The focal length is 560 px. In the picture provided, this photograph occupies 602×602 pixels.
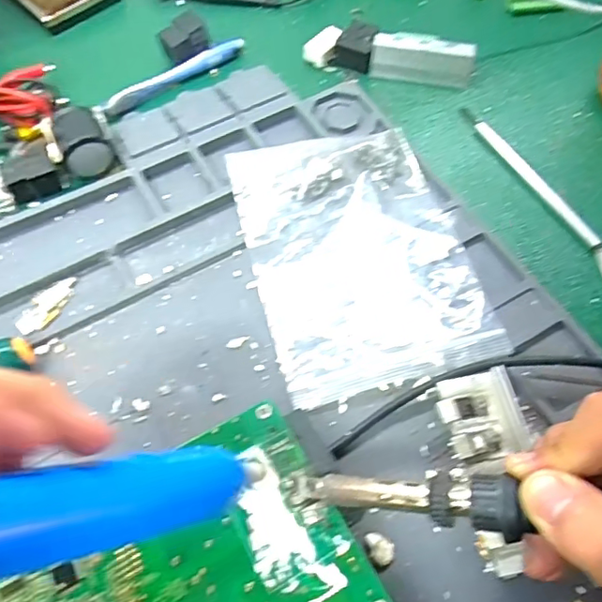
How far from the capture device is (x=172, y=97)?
40.2 cm

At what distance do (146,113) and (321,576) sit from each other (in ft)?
1.028

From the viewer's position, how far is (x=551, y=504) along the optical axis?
18.2cm

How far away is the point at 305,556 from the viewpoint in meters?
0.227

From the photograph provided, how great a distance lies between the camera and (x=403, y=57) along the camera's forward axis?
39.7 cm

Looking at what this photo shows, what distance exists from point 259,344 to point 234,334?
15 mm

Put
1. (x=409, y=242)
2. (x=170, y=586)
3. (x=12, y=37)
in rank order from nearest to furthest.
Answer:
(x=170, y=586), (x=409, y=242), (x=12, y=37)

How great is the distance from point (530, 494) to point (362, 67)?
328 millimetres

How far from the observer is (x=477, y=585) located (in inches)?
9.90

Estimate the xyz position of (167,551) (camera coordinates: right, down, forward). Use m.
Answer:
(-0.054, 0.102, 0.227)

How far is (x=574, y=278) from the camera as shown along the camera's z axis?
1.083ft

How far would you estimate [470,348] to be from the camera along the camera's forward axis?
303 millimetres

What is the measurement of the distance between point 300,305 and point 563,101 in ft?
0.826

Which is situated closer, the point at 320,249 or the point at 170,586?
the point at 170,586

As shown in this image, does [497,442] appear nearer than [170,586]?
No

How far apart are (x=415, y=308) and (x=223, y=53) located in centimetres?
24.3

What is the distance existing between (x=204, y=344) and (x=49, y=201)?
14.6cm

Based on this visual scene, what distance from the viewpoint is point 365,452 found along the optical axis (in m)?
0.282

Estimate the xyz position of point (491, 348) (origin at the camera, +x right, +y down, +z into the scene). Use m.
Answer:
(0.103, 0.025, 0.302)

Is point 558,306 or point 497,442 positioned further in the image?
point 558,306

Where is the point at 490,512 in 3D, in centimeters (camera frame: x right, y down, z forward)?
(6.6, 7.4, 19.7)

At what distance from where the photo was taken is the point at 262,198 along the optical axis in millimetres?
345

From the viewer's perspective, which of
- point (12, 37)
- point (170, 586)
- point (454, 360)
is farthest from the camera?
point (12, 37)
